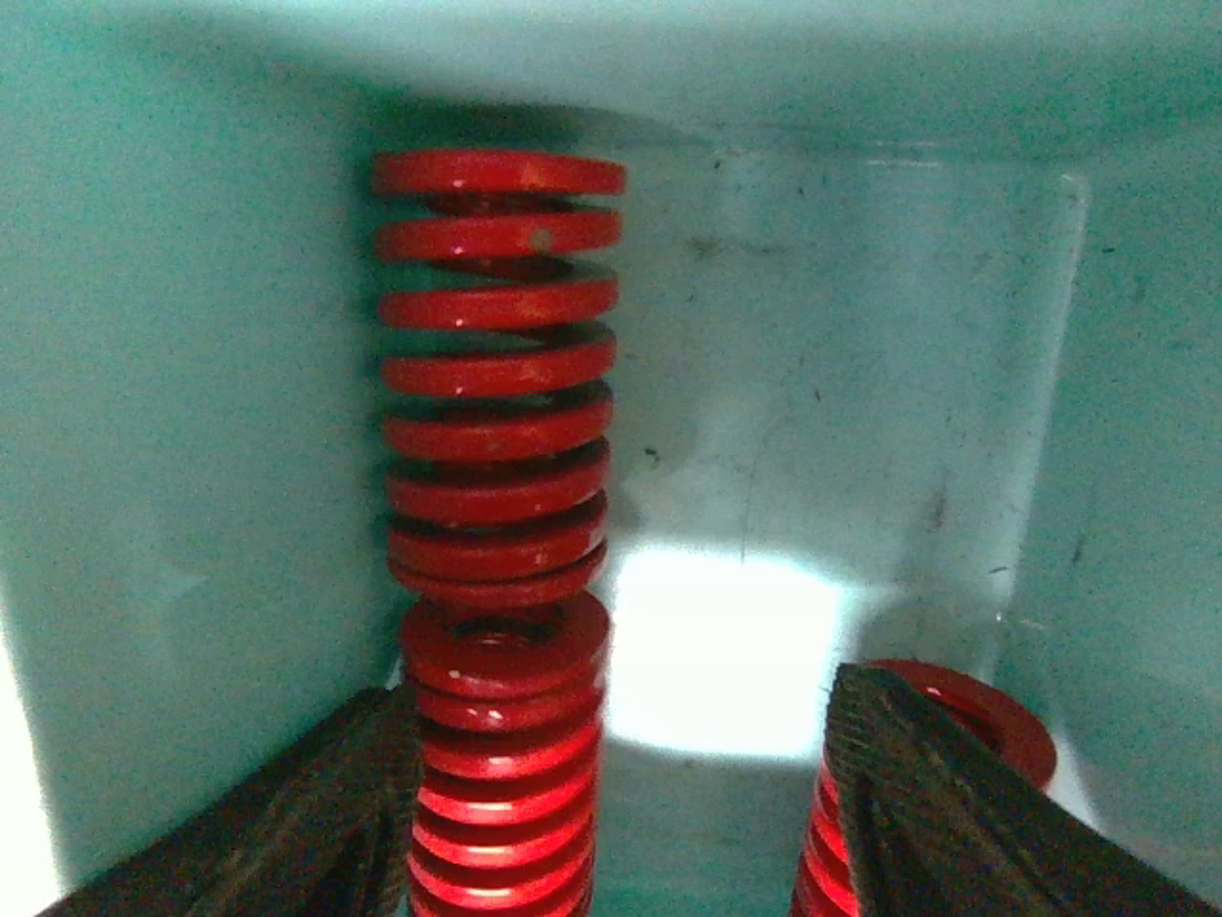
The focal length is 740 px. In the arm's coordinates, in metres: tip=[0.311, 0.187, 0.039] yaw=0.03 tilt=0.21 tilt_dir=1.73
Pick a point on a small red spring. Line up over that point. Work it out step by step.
Small red spring: at (1003, 725)
Going straight down, the gripper lands at: (612, 707)
Error right in the image ≈ 0.054 m
Error up in the image ≈ -0.006 m
Image right, in the arm's axes = (cos(yaw), sin(yaw)) = (cos(0.03), sin(0.03)) = (1.000, 0.030)
Image up, in the arm's axes = (-sin(yaw), cos(yaw)) = (-0.030, 1.000)
Move = error right × image right + error up × image up = 0.054 × (1.000, 0.030) + (-0.006) × (-0.030, 1.000) = (0.054, -0.004) m
Target = tip + move = (0.311, 0.187) + (0.054, -0.004) = (0.365, 0.183) m
Length of the move = √(0.054² + (-0.004)²) = 0.054 m
Lined up already (within 0.02 m)? 0.054 ≥ 0.02, so no
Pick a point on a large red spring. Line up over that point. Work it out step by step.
Large red spring: at (493, 488)
Going straight down, the gripper lands at: (612, 707)
Error right in the image ≈ -0.012 m
Error up in the image ≈ 0.032 m
Image right, in the arm's axes = (cos(yaw), sin(yaw)) = (cos(0.03), sin(0.03)) = (1.000, 0.030)
Image up, in the arm's axes = (-sin(yaw), cos(yaw)) = (-0.030, 1.000)
Move = error right × image right + error up × image up = -0.012 × (1.000, 0.030) + 0.032 × (-0.030, 1.000) = (-0.013, 0.032) m
Target = tip + move = (0.311, 0.187) + (-0.013, 0.032) = (0.298, 0.219) m
Length of the move = √((-0.013)² + 0.032²) = 0.035 m
Lined up already (within 0.02 m)? 0.035 ≥ 0.02, so no
